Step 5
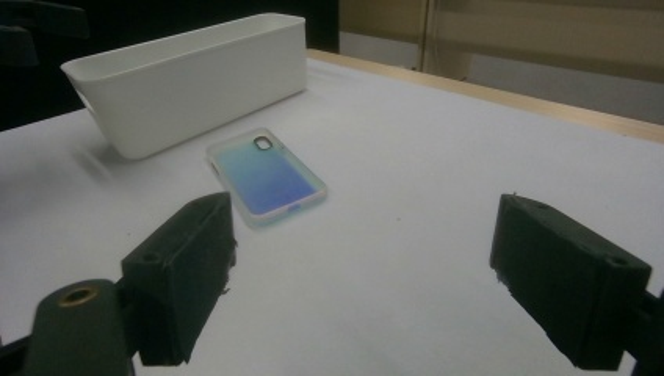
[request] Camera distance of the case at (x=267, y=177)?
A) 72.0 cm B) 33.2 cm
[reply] B
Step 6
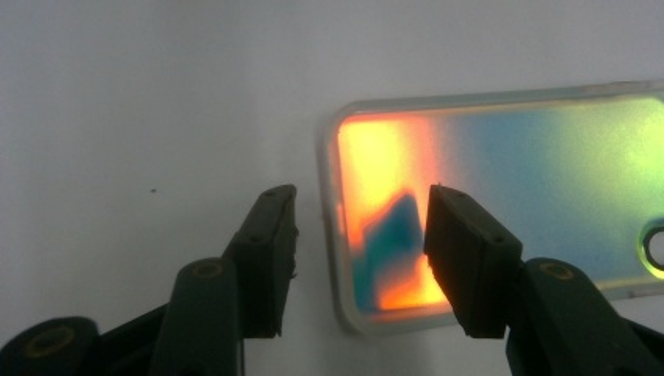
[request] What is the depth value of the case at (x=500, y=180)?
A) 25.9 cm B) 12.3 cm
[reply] B
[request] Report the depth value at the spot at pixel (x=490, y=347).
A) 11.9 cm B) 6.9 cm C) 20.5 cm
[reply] A
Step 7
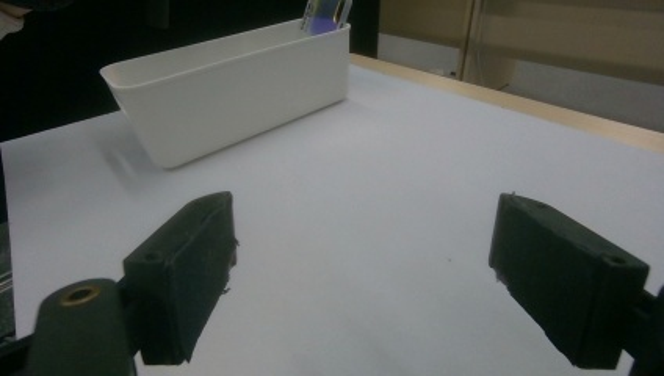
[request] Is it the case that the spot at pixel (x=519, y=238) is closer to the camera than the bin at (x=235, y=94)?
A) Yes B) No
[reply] A
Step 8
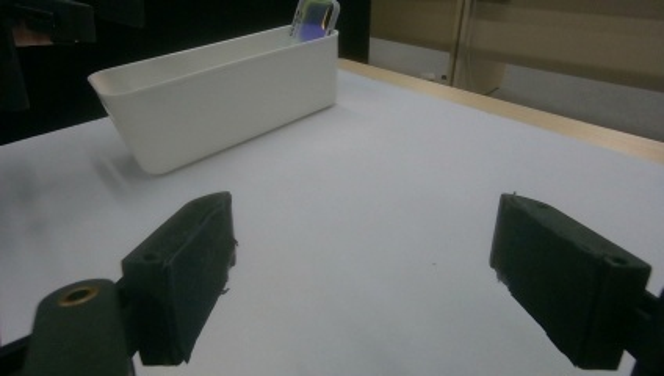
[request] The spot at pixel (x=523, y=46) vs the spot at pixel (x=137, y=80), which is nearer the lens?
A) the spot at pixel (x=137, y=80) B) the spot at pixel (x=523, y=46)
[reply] A
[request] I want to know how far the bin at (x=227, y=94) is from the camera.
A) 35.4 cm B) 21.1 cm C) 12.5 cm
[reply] A
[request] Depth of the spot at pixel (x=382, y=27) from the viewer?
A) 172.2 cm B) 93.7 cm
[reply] A
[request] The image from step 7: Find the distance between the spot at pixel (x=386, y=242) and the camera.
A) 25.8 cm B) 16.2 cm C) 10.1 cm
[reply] A
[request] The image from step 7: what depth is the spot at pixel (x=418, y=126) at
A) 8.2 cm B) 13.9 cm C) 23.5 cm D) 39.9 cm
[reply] D
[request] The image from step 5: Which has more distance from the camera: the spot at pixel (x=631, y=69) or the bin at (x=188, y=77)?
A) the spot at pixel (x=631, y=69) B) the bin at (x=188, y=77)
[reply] A
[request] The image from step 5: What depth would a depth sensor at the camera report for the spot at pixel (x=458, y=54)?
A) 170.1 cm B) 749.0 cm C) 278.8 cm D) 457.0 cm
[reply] A
